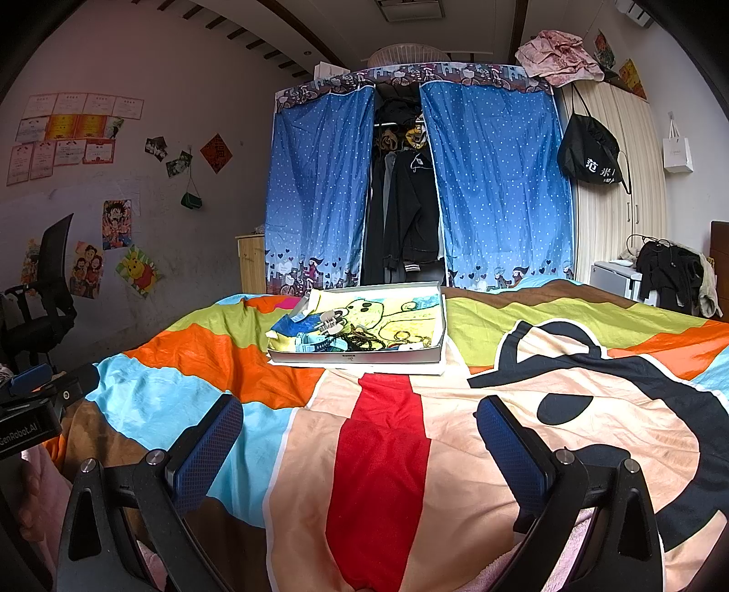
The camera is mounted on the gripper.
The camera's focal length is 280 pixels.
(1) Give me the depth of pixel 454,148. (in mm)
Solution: around 1079mm
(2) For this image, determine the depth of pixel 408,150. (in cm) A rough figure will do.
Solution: around 124cm
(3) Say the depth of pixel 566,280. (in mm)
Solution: around 691mm
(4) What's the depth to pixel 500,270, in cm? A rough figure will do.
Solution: around 118cm
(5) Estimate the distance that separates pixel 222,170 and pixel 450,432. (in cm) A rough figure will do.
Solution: around 292cm
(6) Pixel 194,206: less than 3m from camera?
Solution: yes
